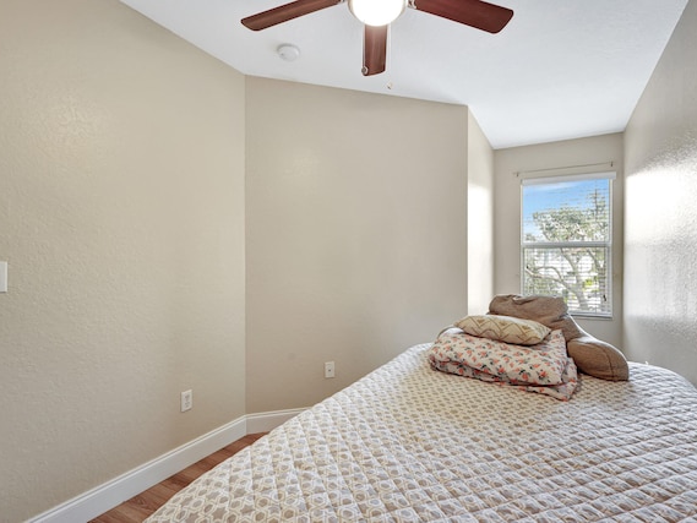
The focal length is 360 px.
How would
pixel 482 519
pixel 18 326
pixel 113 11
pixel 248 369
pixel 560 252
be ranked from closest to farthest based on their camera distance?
pixel 482 519 < pixel 18 326 < pixel 113 11 < pixel 248 369 < pixel 560 252

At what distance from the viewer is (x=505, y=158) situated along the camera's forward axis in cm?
392

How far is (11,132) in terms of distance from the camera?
4.67 feet

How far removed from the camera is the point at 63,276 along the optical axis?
5.19 feet

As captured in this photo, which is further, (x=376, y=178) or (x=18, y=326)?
(x=376, y=178)

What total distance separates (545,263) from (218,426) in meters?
3.41

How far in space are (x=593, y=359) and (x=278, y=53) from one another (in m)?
2.34

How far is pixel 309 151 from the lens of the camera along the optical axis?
99.7 inches

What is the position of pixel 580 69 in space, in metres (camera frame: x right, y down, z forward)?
(1.51, -1.25, 2.29)

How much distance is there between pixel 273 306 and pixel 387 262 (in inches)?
35.0

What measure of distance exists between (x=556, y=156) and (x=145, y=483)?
4295 millimetres

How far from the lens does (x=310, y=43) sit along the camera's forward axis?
6.73ft

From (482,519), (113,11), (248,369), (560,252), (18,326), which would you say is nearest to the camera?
(482,519)

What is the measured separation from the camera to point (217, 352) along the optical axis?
89.1 inches

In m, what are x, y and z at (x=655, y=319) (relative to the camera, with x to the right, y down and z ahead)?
(1.93, 0.36, 2.18)

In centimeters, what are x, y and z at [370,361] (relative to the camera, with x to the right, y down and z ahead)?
(17, 75, 266)

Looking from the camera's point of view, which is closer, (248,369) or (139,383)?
(139,383)

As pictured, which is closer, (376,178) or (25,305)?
(25,305)

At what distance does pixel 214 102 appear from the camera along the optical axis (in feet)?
7.35

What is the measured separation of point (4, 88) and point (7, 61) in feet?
0.35

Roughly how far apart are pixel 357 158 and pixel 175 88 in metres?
1.20

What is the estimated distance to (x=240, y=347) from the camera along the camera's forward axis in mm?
2415

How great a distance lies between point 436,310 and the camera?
281cm
